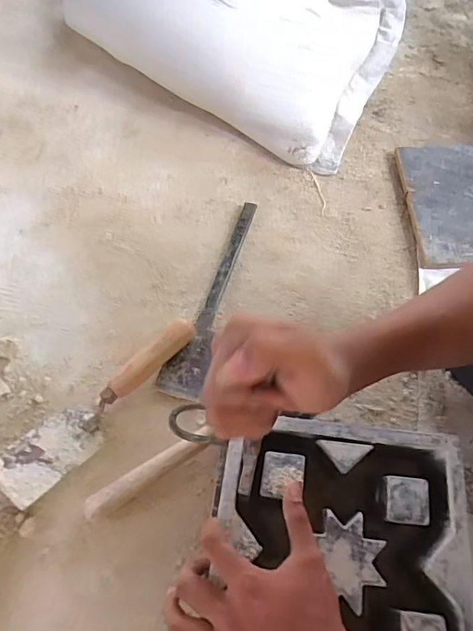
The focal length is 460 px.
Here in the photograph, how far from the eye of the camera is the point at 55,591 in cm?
55.0

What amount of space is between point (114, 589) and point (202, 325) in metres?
0.307

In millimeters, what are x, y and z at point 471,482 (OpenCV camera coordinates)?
(292, 204, 568)

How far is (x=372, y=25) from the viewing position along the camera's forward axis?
2.674 ft

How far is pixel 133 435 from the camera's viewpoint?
0.606 metres

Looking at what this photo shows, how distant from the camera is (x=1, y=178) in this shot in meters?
0.797

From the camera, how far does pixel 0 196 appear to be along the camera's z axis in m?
0.782

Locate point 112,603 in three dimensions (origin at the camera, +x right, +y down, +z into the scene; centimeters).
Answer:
(-12.7, 29.9, 54.3)

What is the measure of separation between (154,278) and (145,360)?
14.9 centimetres

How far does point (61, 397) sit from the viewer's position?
0.636 metres

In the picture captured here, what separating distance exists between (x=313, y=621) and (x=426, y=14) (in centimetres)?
119.6

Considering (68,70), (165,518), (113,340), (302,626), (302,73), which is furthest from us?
(68,70)

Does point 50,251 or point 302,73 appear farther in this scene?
point 302,73

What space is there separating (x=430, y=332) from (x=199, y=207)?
0.513 metres

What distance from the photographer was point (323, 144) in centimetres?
77.7

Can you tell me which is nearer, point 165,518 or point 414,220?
point 165,518

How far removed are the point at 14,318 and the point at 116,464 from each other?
0.839 feet

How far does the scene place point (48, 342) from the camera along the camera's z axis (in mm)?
667

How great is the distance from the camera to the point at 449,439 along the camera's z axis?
456mm

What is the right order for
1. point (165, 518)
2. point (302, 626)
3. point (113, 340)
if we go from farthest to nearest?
point (113, 340)
point (165, 518)
point (302, 626)

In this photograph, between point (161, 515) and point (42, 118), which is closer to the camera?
point (161, 515)

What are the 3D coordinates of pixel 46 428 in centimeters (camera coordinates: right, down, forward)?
(-22.1, 12.9, 59.4)

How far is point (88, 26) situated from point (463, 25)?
2.756 feet
